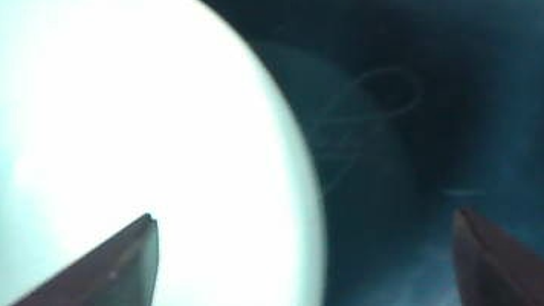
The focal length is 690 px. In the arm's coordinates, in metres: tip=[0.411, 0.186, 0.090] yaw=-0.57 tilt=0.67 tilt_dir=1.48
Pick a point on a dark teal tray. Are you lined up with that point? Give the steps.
Dark teal tray: pixel (537, 46)
Where the gripper would land if lowered straight down: (374, 230)
Gap right in the image ≈ 0.040 m
Gap up in the image ≈ 0.043 m
Image right, in the arm's axes = (cos(yaw), sin(yaw)) = (cos(-0.57), sin(-0.57)) = (0.842, -0.540)
Image up, in the arm's axes = (-sin(yaw), cos(yaw)) = (0.540, 0.842)
Move = gap right * image right + gap up * image up = 0.040 * (0.842, -0.540) + 0.043 * (0.540, 0.842) = (0.057, 0.015) m
Target = tip + move = (0.411, 0.186) + (0.057, 0.015) = (0.468, 0.201) m
Length of the move = sqrt(0.057^2 + 0.015^2) = 0.059 m
Lined up (within 0.02 m)? 0.059 >= 0.02, so no
